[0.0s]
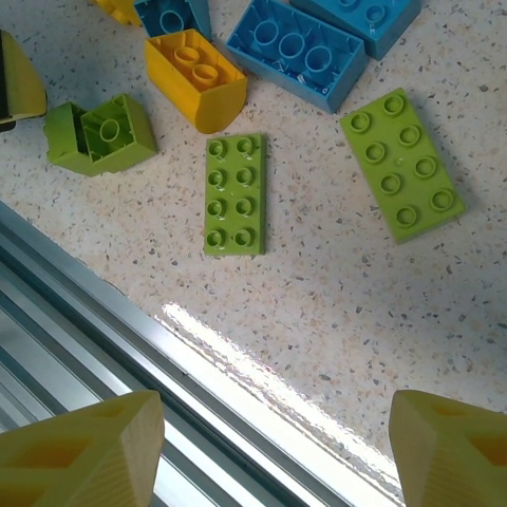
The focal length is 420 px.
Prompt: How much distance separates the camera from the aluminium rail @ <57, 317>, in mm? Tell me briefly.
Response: The aluminium rail @ <57, 317> sits about 262 millimetres away.

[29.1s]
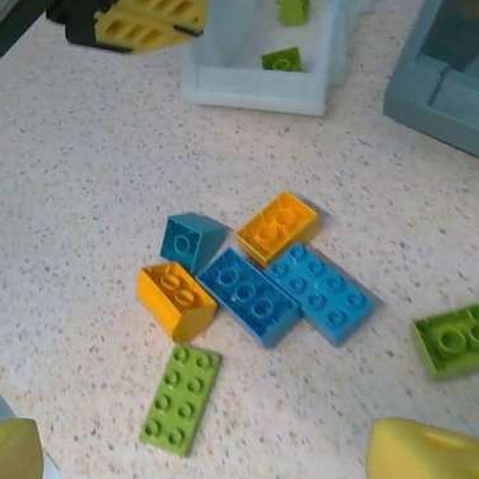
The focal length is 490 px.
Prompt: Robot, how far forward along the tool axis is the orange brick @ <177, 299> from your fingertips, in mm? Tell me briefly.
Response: The orange brick @ <177, 299>: 204 millimetres.

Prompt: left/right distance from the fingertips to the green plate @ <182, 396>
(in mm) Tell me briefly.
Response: Estimate: 10 millimetres left.

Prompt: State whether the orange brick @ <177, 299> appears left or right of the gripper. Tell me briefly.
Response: Hmm, left.

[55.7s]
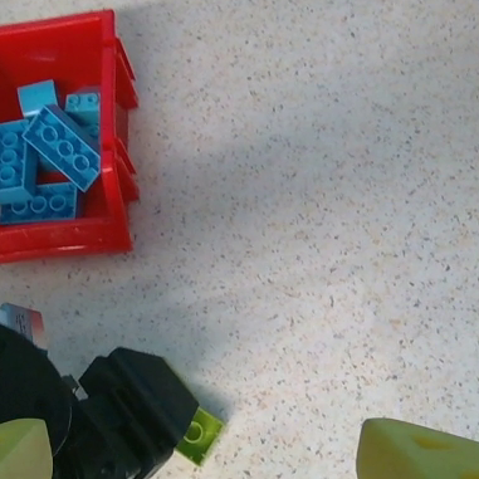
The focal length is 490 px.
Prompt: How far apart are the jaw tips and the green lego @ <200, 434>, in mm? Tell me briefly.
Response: 239 millimetres, roughly.

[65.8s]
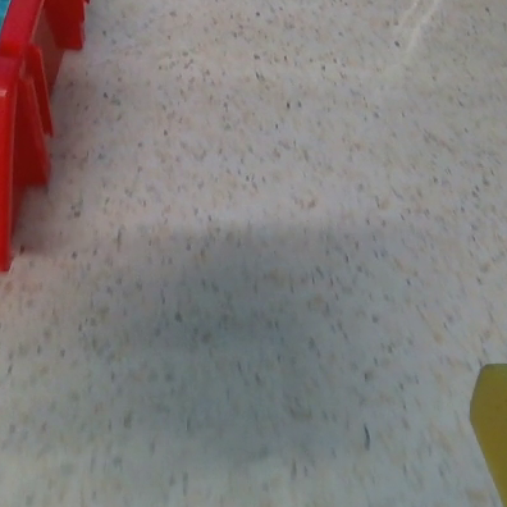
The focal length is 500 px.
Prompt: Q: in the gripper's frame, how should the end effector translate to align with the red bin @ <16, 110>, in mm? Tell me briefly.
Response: Move the gripper 66 millimetres left and 28 millimetres up.

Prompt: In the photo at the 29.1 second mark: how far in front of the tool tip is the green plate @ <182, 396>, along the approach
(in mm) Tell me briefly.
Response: Around 166 millimetres forward.

